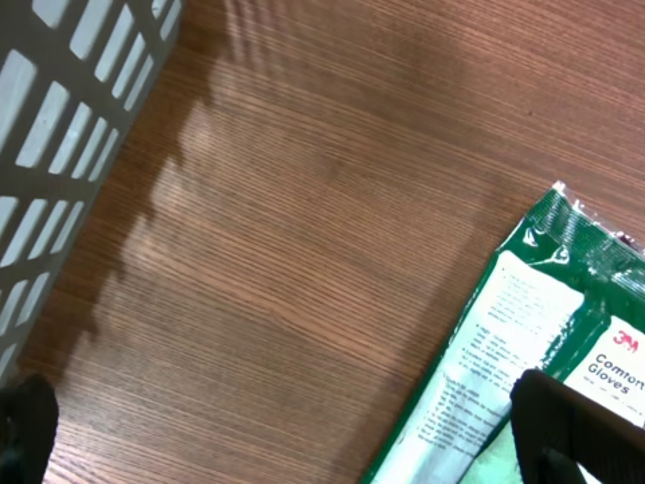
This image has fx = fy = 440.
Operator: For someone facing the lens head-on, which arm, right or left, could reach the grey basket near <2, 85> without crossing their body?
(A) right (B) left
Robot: (A) right
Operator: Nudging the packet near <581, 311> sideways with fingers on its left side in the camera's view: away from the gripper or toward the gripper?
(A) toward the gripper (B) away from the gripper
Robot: (B) away from the gripper
